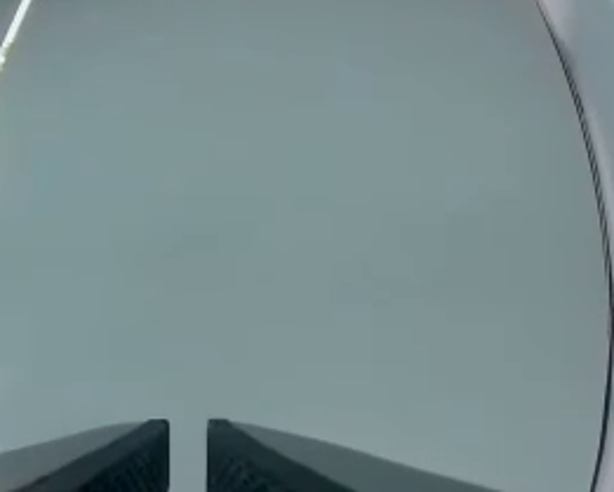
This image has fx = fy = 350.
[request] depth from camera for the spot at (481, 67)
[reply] The spot at (481, 67) sits about 874 mm away.
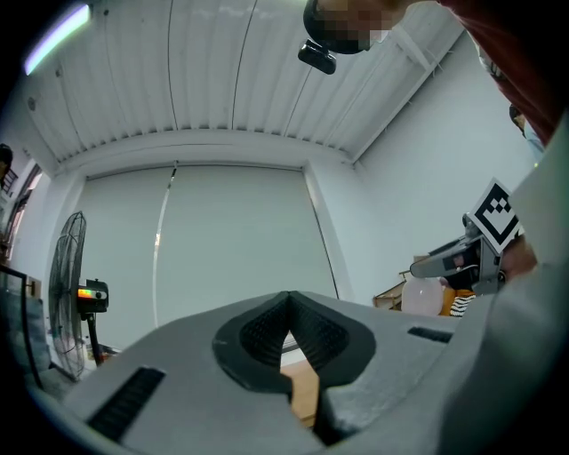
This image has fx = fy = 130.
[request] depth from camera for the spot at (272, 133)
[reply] The spot at (272, 133) sits about 1720 mm away.
